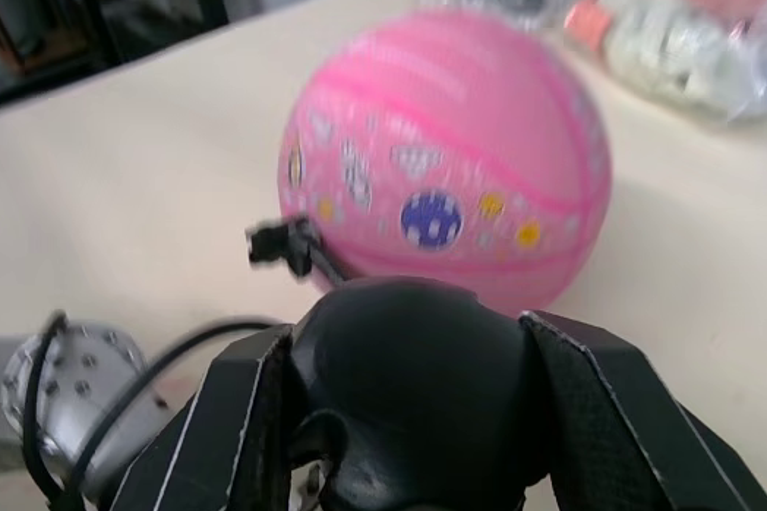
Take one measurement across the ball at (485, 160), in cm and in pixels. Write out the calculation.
Actual span: about 16.6 cm
Edge pixels: (293, 112), (610, 192)
Apparent span = sqrt((610 - 293)^2 + (192 - 112)^2) = 327 px
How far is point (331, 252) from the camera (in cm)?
27.6
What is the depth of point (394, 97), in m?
0.26
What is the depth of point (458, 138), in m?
0.25
